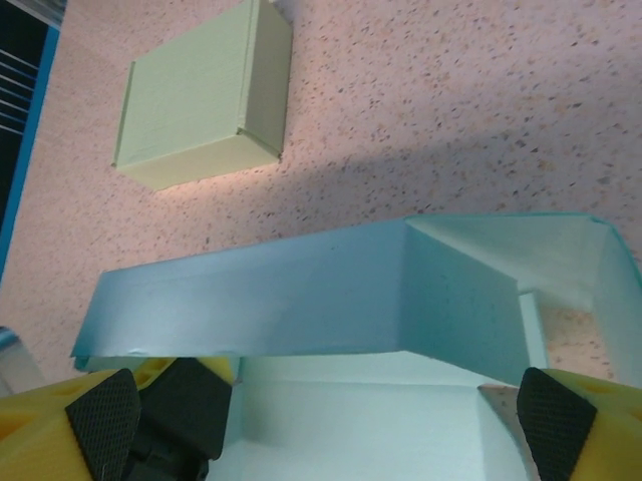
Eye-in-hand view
sideways and up-down fingertip shift to the paper box located at (366, 331): right 0.4 in, then up 0.4 in
wrist image vertical delta from the gripper's centerline to the pale green box located at (204, 109): up 1.4 in
the pale green box located at (204, 109) horizontal offset from tool tip: left 3.3 in
